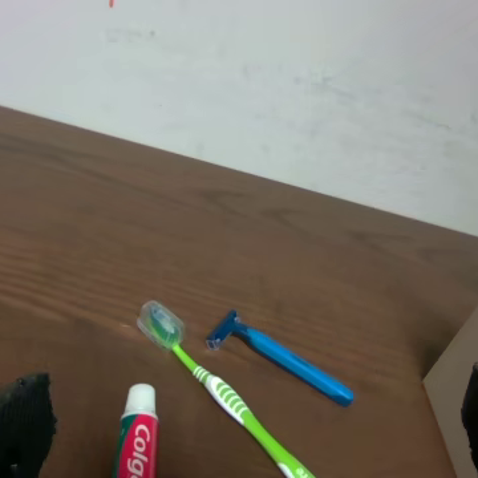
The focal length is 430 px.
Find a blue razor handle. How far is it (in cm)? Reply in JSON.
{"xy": [280, 356], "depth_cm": 32.3}
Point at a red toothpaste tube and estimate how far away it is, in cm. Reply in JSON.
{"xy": [138, 420], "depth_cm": 23.9}
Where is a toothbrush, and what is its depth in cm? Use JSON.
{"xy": [159, 324], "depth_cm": 31.5}
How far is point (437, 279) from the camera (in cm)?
51.2
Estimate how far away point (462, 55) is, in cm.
52.3
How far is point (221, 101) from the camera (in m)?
0.570
